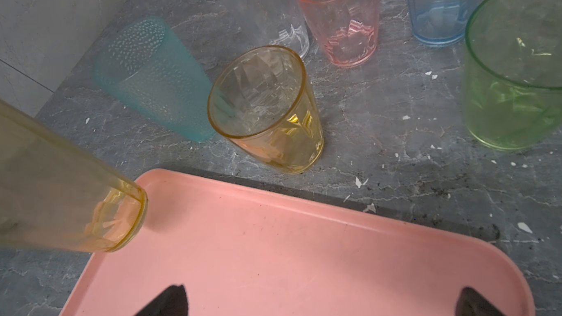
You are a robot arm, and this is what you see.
Should the gripper head right in the camera's view if it wants to get sideways closer to the teal tumbler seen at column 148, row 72?
No
If an object sitting exactly at the photo's centre swapped places with the teal tumbler, which way would that object move, left or right?
Left
